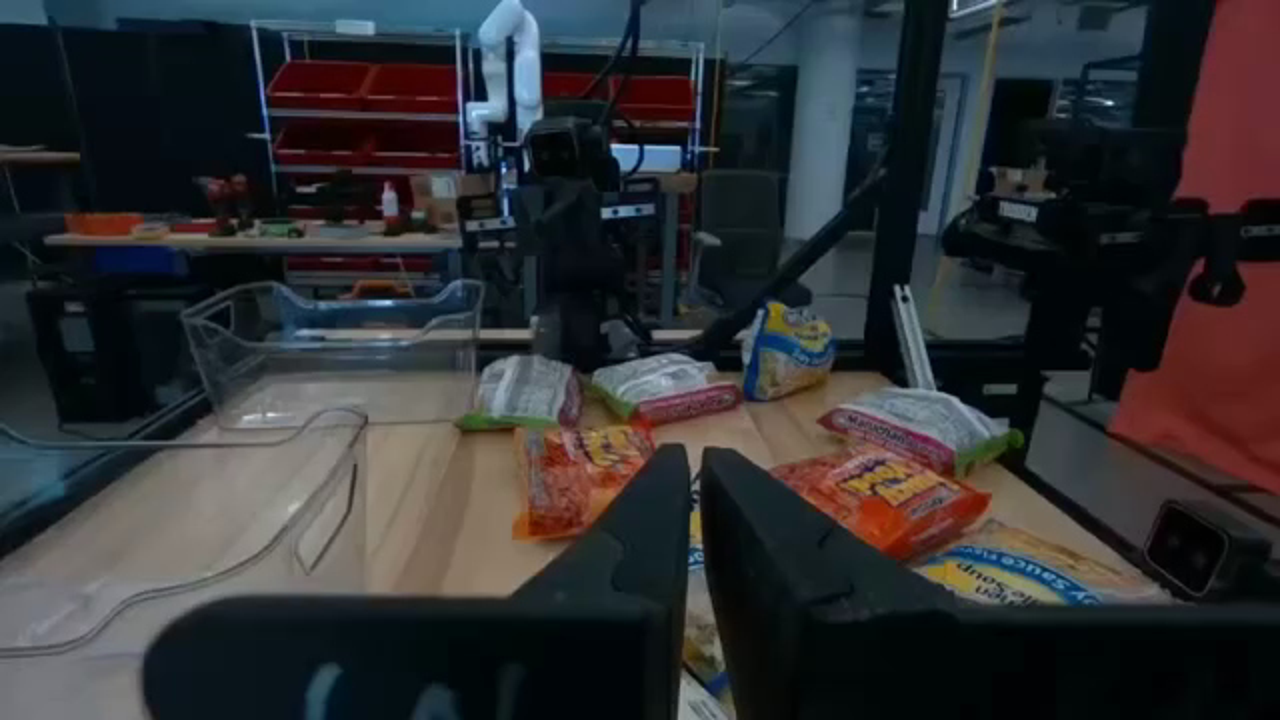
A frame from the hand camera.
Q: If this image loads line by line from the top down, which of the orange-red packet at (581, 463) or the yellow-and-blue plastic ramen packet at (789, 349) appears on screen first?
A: the yellow-and-blue plastic ramen packet
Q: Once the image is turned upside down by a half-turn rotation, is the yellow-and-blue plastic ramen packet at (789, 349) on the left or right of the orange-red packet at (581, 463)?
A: left
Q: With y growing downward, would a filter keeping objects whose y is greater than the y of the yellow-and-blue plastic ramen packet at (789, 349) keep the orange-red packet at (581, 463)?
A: yes
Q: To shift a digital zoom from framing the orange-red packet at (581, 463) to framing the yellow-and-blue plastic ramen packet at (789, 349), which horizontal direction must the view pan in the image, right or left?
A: right
